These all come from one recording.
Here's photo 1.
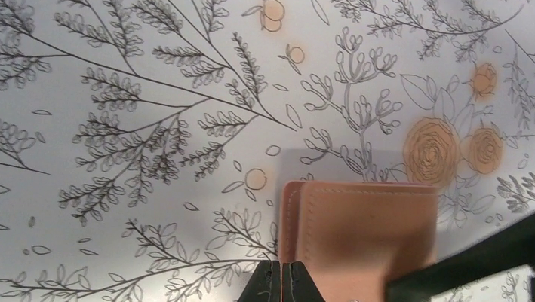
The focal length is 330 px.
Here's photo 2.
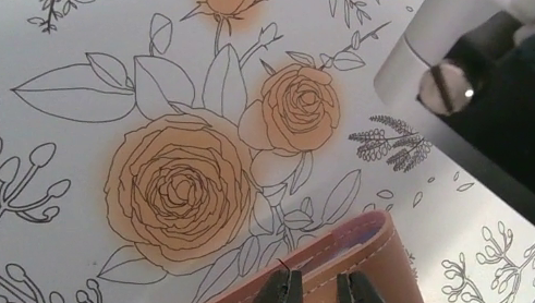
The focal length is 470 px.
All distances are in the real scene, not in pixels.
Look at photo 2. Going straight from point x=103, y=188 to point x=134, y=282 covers 2.4 centimeters.
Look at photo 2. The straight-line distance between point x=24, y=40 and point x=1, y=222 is 4.0 centimeters.
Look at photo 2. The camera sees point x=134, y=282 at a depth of 12.0 centimeters.
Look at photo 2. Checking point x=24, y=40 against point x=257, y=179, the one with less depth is point x=24, y=40.
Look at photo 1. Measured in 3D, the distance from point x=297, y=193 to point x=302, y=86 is 4.6 centimeters.
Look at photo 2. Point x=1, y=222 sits 10.8 centimeters from the camera.
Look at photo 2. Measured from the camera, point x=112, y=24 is 11.7 centimeters away.
